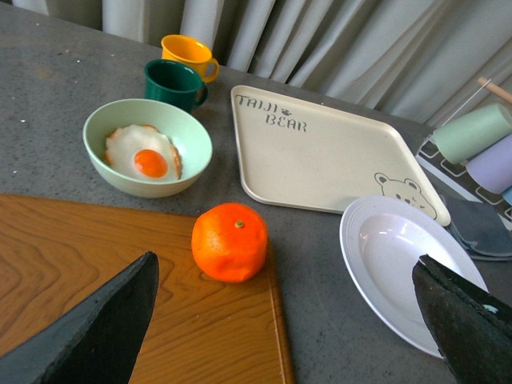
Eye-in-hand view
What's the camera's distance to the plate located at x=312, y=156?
Around 51.6cm
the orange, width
Around 6.9cm
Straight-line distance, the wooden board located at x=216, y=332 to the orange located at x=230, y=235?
Around 8.5cm
